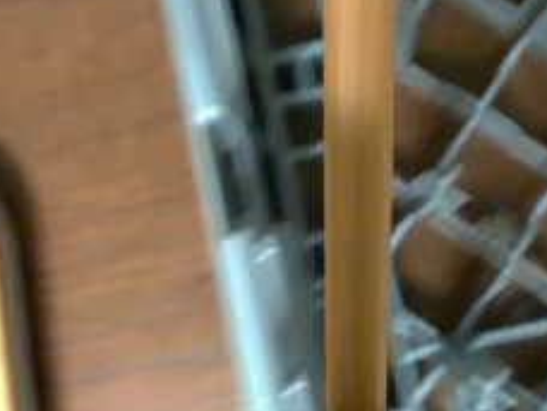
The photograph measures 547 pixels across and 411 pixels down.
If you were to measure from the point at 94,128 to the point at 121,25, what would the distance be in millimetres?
41

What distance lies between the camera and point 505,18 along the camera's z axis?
0.27 metres

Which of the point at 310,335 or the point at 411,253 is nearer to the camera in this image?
the point at 310,335

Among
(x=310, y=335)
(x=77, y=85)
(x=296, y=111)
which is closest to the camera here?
(x=310, y=335)

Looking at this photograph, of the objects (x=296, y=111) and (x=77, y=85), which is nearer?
(x=296, y=111)

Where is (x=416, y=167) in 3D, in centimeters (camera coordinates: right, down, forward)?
(5.4, -1.4, 28.6)

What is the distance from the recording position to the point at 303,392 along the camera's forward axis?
220 mm

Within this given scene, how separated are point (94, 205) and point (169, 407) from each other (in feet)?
0.27

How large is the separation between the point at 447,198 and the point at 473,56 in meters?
0.05

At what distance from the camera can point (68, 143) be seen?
12.11 inches

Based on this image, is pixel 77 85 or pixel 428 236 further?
pixel 77 85

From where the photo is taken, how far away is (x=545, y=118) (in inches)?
11.01

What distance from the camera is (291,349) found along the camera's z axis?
0.22 m

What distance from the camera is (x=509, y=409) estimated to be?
267 mm

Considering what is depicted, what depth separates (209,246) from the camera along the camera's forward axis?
0.30 m

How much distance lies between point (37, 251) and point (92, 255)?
22 mm

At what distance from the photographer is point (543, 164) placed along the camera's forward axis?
276mm

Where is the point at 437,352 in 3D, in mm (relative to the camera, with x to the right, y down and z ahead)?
(59, 52, 273)

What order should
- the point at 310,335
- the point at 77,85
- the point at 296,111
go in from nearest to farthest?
the point at 310,335, the point at 296,111, the point at 77,85

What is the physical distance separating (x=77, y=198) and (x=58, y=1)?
7.7cm

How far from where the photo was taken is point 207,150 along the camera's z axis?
0.656 ft

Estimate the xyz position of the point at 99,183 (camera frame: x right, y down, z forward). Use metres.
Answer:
(-0.066, -0.008, 0.305)

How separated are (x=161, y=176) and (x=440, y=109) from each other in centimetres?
10.8
